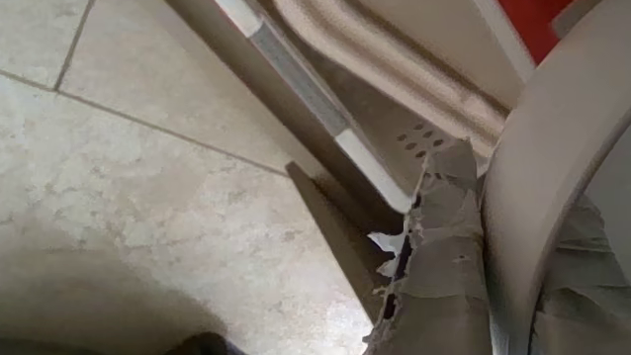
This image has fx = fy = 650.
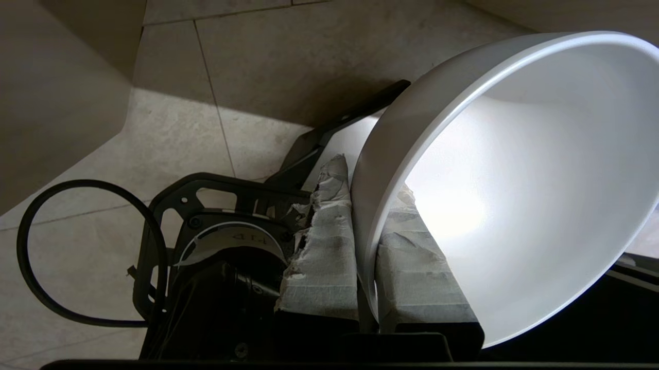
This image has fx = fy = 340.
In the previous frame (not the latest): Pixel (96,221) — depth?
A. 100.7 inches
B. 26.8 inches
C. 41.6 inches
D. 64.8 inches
B. 26.8 inches
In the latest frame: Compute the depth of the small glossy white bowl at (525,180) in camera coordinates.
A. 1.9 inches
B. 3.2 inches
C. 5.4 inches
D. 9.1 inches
C. 5.4 inches
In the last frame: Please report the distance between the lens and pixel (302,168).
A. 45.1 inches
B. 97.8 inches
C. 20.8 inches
C. 20.8 inches
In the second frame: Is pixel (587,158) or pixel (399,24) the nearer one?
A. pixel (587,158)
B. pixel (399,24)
A. pixel (587,158)
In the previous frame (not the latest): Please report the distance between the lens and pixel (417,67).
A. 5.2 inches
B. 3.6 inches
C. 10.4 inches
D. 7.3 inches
C. 10.4 inches
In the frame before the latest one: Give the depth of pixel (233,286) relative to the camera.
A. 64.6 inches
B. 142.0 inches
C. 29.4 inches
C. 29.4 inches
